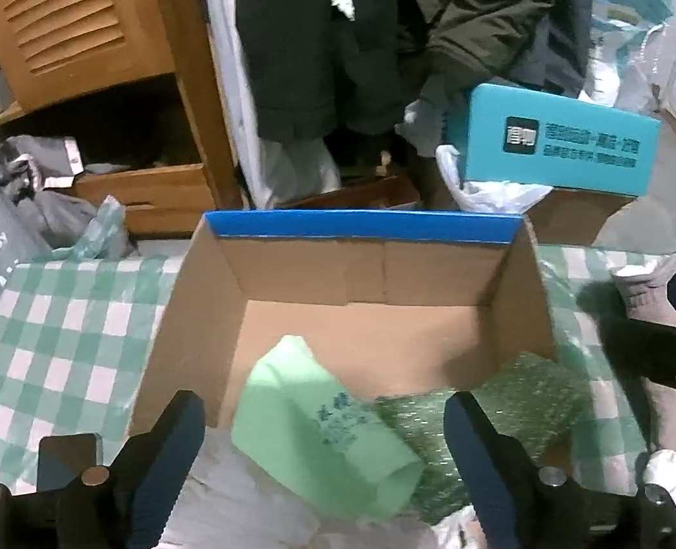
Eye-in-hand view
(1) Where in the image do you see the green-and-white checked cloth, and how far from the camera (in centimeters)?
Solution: column 67, row 335, 34.7cm
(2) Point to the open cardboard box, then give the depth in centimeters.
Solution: column 361, row 268, 30.2cm
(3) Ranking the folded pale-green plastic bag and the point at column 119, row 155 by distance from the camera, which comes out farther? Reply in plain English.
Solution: It would be the point at column 119, row 155.
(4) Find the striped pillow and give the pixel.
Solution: I can't spot any striped pillow.
